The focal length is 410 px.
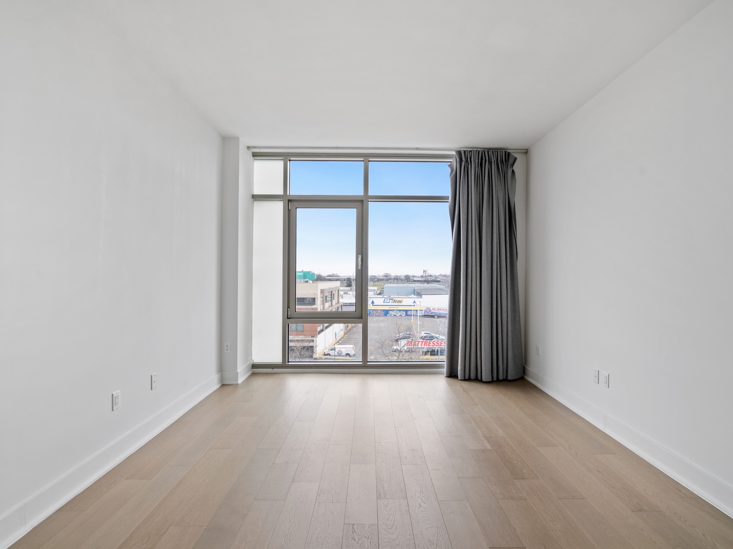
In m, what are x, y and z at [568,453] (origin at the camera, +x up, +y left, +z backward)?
(-1.15, -1.29, -2.69)

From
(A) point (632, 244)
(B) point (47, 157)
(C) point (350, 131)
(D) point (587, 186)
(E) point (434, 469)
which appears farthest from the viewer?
(C) point (350, 131)

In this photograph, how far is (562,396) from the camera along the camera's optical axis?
3.78 m

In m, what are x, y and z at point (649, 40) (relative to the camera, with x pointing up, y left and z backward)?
(1.40, -1.69, -2.53)

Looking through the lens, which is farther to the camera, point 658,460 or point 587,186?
point 587,186

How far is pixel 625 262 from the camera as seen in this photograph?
2.93 meters

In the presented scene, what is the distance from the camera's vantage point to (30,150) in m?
1.78

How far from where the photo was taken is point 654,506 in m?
2.09

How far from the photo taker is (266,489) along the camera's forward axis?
7.01 feet

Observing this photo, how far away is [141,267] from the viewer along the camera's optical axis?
8.71ft

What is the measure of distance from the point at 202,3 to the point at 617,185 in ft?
9.54

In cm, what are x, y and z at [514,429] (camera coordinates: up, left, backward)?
(-114, -109, -308)

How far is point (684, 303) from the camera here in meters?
2.40

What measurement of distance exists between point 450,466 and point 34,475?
2100 mm

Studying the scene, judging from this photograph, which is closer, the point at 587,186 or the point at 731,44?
the point at 731,44

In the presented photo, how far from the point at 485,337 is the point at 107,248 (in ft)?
11.8

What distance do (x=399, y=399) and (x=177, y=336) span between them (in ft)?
6.55

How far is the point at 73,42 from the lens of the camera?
2046mm

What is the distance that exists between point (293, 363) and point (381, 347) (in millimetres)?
1036

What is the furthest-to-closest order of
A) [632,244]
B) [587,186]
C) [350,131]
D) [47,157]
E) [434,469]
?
1. [350,131]
2. [587,186]
3. [632,244]
4. [434,469]
5. [47,157]

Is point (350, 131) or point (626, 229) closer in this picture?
point (626, 229)

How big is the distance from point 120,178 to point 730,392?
3503 mm

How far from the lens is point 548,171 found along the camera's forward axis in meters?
4.13
